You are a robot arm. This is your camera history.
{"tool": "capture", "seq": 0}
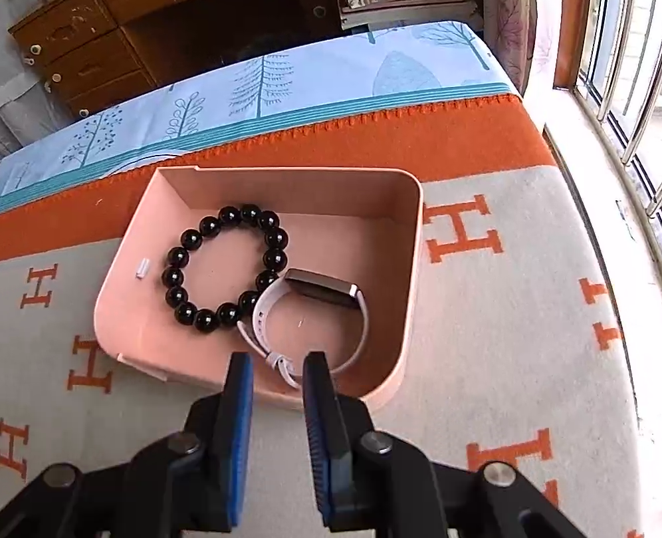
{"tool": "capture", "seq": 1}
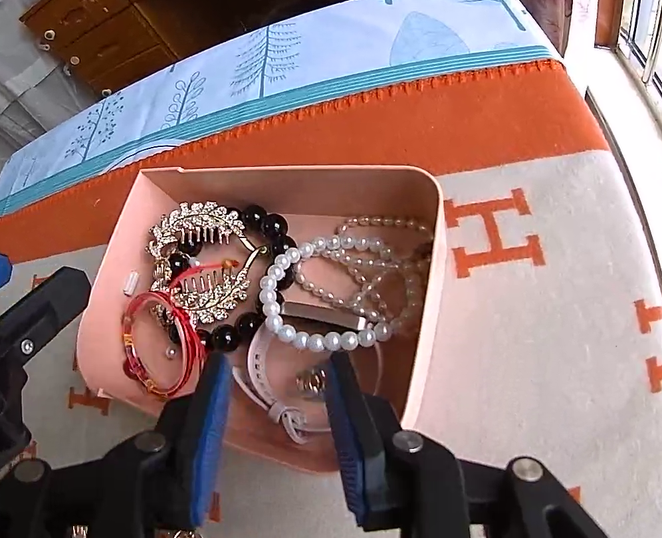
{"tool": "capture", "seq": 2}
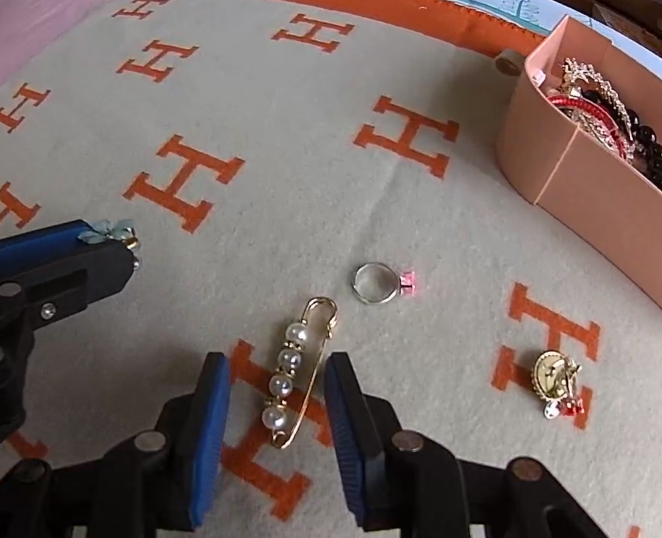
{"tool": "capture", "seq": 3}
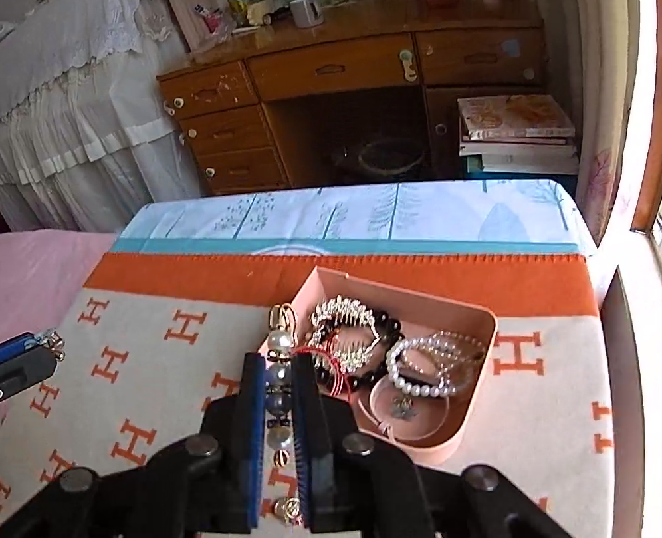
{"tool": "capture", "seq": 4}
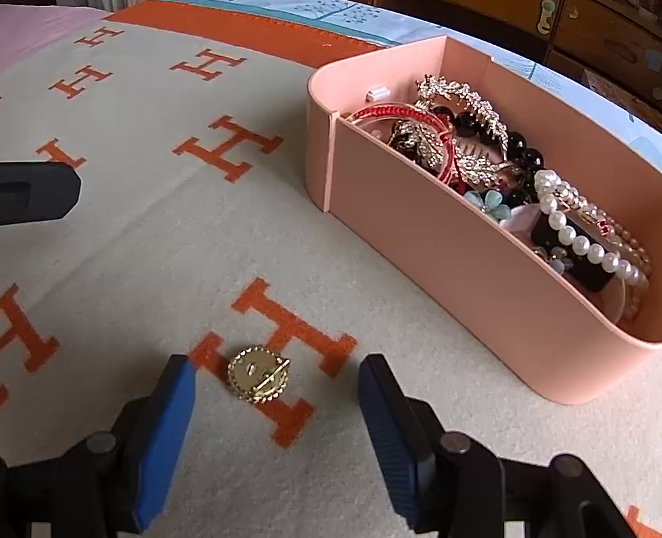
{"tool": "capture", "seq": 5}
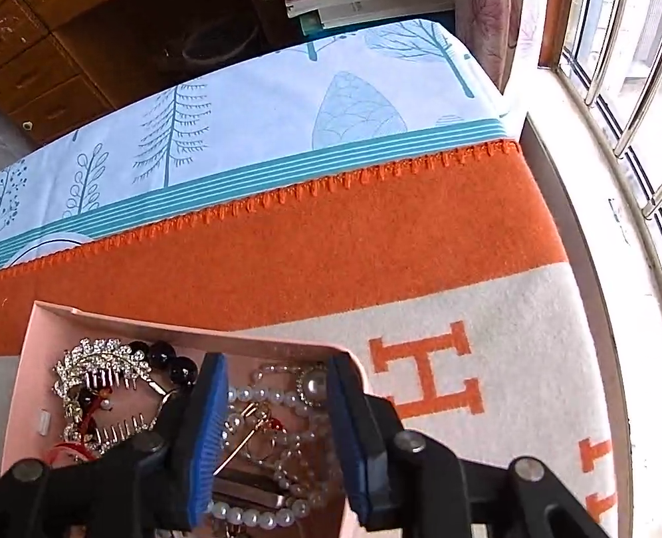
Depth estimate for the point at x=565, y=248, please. 603mm.
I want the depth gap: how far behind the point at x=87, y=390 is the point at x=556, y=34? 422mm.
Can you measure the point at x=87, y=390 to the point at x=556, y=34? 881mm.
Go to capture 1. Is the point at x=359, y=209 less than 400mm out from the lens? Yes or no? Yes.
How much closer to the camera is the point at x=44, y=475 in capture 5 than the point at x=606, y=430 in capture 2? 64mm.
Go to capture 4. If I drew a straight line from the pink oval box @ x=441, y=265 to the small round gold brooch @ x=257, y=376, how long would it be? 72mm.
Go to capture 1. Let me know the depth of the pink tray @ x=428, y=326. 148mm.
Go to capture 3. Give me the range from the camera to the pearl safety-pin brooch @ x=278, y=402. 109mm.
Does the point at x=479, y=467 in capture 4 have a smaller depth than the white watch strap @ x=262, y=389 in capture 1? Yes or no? Yes.
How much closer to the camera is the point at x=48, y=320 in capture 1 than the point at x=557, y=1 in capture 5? 420mm.
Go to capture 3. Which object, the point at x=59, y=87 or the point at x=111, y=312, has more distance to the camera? The point at x=59, y=87.
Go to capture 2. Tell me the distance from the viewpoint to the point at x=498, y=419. 126mm.
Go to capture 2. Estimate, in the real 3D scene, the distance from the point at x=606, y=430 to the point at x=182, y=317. 169mm.
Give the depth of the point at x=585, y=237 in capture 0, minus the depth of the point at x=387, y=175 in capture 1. 46mm.
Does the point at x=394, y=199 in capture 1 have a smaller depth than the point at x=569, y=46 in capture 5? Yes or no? Yes.
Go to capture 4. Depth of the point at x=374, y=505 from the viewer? 105mm.
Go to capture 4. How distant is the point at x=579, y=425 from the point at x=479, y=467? 84mm.
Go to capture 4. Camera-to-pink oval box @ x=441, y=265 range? 140mm.
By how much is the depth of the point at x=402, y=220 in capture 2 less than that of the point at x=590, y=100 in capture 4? 147mm.
